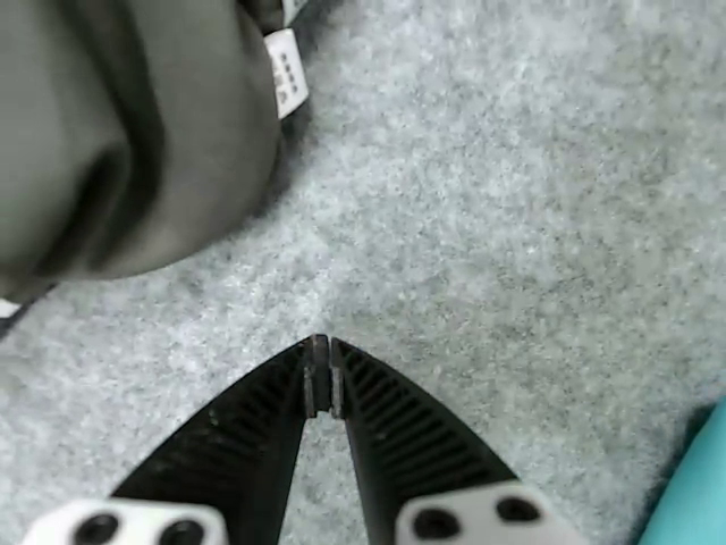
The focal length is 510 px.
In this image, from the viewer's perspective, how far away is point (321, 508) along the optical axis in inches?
5.52

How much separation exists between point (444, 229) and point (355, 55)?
45 millimetres

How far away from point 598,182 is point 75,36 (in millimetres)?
113

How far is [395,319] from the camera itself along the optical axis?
0.426 feet

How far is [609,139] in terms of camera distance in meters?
0.123

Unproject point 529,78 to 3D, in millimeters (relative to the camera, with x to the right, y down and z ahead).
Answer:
(41, -43, 119)

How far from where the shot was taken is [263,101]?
0.304 ft

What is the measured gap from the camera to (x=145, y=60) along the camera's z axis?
0.289 feet

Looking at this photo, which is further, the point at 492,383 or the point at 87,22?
the point at 492,383

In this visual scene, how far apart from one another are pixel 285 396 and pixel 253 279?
3.4 cm

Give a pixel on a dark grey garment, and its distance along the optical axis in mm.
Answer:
[112, 137], 84 mm

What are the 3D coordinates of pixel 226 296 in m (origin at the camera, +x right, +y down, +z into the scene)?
(-0.031, 0.008, 0.128)

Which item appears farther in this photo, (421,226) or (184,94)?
(421,226)

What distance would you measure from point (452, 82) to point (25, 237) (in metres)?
0.091

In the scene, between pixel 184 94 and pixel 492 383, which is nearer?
pixel 184 94

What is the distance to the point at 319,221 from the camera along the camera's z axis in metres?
0.124

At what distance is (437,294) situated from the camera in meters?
0.129

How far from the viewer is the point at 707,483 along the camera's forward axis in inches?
5.04
